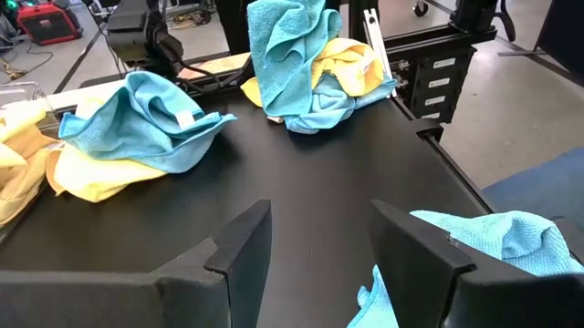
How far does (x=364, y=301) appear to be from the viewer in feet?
0.861

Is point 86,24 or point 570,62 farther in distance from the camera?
point 86,24

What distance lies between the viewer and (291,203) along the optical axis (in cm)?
35.3

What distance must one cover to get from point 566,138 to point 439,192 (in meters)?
1.640

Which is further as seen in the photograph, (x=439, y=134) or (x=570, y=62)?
(x=570, y=62)

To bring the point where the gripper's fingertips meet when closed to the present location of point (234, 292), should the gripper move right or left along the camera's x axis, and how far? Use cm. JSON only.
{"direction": "left", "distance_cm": 2.3}

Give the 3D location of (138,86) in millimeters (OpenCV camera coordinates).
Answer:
(-217, -113, 407)

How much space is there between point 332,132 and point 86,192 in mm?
336

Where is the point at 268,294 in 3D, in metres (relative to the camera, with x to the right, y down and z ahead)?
(-0.025, 0.121, 0.280)

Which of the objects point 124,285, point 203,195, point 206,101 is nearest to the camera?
point 124,285

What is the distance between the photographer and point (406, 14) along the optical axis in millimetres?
2919

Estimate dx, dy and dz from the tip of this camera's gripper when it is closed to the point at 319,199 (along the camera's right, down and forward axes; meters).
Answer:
(0.020, 0.019, 0.243)

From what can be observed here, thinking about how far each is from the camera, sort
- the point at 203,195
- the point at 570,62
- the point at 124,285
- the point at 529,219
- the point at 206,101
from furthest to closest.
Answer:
the point at 570,62 → the point at 206,101 → the point at 203,195 → the point at 529,219 → the point at 124,285

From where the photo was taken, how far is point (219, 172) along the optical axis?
0.405 meters

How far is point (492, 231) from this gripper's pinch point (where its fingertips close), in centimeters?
16.4

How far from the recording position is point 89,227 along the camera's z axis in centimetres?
36.6

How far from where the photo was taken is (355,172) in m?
0.373

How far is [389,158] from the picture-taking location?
0.384 m

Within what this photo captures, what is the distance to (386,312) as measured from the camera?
0.235 meters

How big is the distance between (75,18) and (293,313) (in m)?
4.424

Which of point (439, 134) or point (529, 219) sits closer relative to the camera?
point (529, 219)

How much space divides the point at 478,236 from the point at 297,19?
0.376 m

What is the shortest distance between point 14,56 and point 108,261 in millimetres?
4341

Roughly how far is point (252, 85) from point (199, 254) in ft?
1.527

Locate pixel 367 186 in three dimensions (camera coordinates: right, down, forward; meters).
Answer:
(0.087, 0.023, 0.357)

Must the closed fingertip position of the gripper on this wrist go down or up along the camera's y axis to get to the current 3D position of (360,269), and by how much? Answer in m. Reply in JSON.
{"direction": "down", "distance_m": 0.080}

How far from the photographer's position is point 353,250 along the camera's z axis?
0.301m
